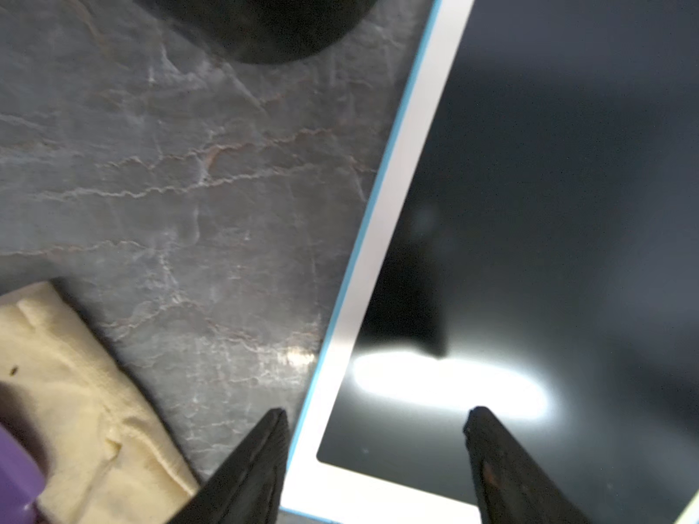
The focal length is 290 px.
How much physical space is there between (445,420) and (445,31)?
0.439 ft

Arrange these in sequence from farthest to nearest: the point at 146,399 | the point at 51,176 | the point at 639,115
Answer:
the point at 146,399 → the point at 51,176 → the point at 639,115

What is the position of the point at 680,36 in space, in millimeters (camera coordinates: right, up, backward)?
(102, 65, -82)

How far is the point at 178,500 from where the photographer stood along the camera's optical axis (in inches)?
5.15

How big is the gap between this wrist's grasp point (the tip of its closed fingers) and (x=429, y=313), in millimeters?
42

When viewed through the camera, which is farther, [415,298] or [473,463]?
[415,298]

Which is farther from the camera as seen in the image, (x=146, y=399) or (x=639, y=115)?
(x=146, y=399)

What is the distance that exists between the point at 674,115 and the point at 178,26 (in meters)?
0.160

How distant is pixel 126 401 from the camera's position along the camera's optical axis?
0.398ft

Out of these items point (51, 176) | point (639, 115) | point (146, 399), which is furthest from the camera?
point (146, 399)

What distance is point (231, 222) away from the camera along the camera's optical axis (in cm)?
10.9

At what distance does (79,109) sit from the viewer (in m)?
0.102

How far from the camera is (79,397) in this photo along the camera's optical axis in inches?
4.69

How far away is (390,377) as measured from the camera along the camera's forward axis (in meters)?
0.118

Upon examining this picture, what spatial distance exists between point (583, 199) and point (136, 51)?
15.3 centimetres

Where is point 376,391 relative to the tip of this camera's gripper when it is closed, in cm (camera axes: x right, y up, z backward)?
(0.4, 0.0, -2.4)

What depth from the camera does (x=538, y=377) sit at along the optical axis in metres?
0.114

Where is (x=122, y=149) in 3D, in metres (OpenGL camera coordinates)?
(-0.077, 0.036, -0.105)

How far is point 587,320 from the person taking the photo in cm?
10.7

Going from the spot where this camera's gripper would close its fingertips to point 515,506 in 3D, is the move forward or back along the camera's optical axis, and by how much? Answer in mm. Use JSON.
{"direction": "back", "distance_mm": 33}

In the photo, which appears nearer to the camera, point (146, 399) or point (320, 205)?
point (320, 205)

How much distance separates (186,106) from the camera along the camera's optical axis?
0.100m

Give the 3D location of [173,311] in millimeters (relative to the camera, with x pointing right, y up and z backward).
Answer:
(-68, -18, -119)

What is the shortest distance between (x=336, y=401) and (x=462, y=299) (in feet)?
0.210

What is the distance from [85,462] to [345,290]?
0.129 meters

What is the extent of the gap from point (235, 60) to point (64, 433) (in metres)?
0.152

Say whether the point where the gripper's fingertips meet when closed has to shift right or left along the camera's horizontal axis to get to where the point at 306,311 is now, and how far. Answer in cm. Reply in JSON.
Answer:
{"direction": "left", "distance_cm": 2.3}
